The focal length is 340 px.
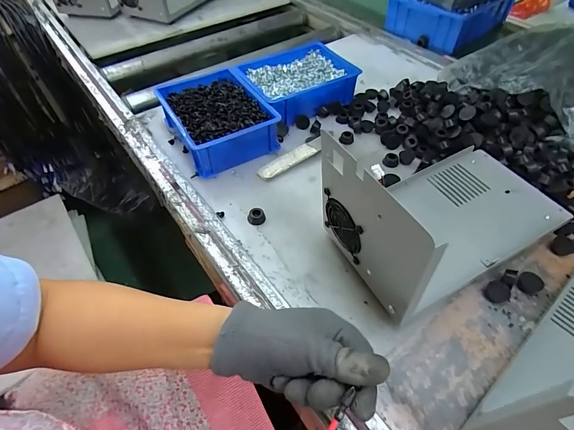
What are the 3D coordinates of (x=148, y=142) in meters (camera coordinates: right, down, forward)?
(-0.238, -0.126, 0.588)

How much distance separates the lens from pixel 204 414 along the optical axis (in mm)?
418

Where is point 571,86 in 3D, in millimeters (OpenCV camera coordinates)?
(441, -200, 519)

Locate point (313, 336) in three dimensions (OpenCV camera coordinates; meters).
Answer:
(0.020, 0.095, 0.265)

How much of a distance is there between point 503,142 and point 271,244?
0.381 meters

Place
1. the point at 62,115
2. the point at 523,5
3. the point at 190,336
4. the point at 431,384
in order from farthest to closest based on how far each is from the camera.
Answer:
the point at 62,115, the point at 523,5, the point at 431,384, the point at 190,336

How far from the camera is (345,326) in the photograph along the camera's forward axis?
285 millimetres

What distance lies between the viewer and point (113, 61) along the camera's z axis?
796 mm

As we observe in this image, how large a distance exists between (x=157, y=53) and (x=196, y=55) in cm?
9.5

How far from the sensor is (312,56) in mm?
676

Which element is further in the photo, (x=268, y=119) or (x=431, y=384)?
(x=268, y=119)

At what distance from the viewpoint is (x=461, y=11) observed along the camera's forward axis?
2.399ft

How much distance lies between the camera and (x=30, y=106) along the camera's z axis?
1066mm

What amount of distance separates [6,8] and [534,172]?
1327mm

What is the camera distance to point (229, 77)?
2.052ft

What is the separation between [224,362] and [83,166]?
121.9 centimetres

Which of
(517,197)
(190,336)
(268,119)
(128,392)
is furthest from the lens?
(268,119)

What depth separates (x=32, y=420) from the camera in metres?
0.184

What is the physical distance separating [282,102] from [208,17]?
0.554 meters

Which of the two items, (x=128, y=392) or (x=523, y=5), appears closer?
(x=128, y=392)

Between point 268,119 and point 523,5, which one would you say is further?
point 523,5

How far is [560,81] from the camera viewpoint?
0.530 metres

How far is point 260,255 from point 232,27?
2.467 ft
